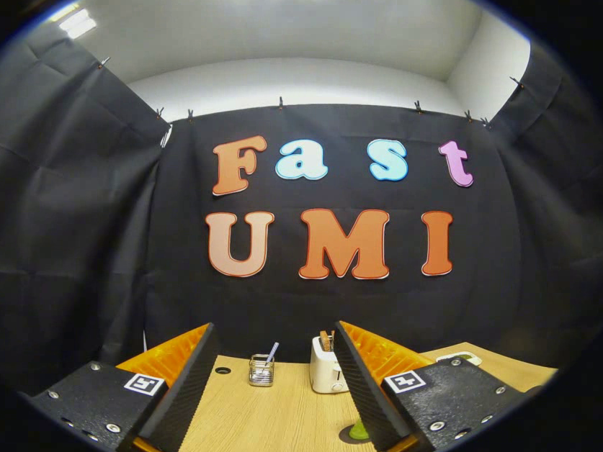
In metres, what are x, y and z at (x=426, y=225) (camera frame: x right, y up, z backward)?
(0.497, 0.002, -0.848)

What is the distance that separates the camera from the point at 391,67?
4.374 feet

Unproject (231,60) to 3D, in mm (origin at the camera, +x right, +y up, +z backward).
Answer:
(-516, 1560, -1396)

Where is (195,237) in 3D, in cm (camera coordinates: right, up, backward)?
(-43.0, -5.2, -89.4)

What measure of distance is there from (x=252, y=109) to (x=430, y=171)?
0.953m

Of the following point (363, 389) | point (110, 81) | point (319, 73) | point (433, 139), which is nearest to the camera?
point (363, 389)

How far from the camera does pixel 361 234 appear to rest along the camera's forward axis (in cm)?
84.2

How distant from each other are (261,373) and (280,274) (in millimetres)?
410

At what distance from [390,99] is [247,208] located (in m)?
1.153

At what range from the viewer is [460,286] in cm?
78.3

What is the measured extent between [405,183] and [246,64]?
153.4 centimetres

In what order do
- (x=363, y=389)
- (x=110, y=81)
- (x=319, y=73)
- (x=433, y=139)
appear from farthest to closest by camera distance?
1. (x=319, y=73)
2. (x=433, y=139)
3. (x=110, y=81)
4. (x=363, y=389)

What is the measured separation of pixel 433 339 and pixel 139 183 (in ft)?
4.840

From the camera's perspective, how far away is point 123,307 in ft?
2.173

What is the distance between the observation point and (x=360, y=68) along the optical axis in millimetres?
1309

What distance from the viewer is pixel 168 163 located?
0.998 m

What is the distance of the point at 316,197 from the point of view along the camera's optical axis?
89.8 centimetres

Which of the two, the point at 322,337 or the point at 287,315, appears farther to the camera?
the point at 287,315

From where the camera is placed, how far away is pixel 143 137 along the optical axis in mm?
888

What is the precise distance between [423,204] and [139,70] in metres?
2.473

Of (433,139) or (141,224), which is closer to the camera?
(141,224)

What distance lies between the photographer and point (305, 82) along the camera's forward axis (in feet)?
4.120
